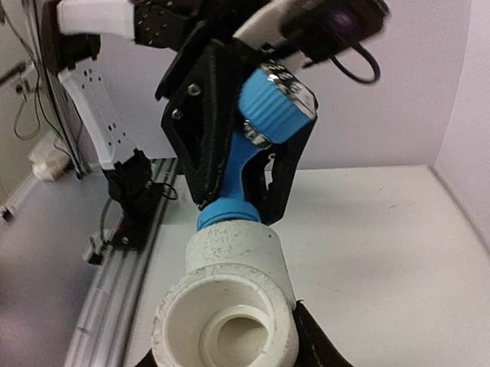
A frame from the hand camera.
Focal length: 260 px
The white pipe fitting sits 0.07 m from the camera.
